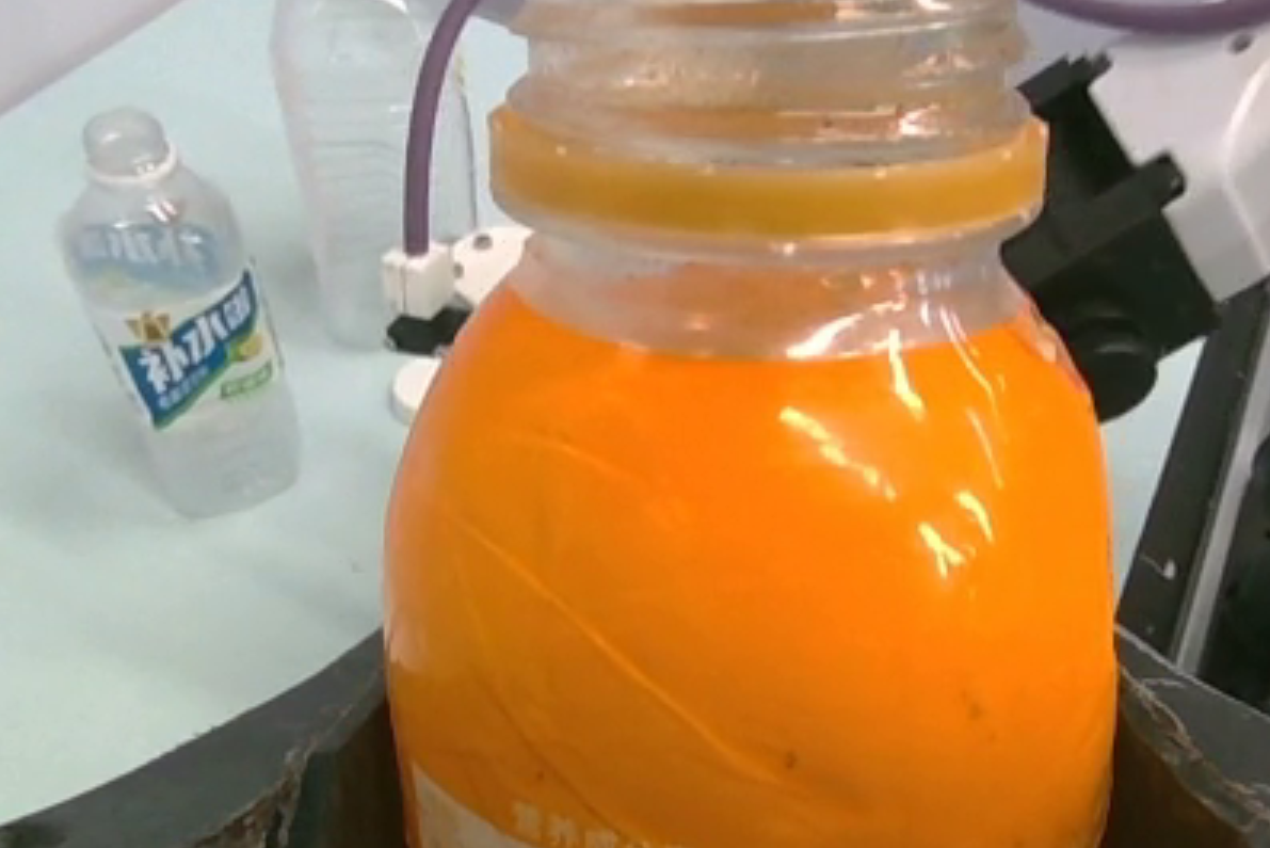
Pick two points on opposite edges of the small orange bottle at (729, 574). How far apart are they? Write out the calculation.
Physical span ≈ 5.6 cm
Edges: (388, 574), (1111, 574)
Apparent span = 1111 - 388 = 723 px
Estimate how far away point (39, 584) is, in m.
0.546
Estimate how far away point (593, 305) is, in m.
0.088
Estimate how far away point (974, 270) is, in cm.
9.1
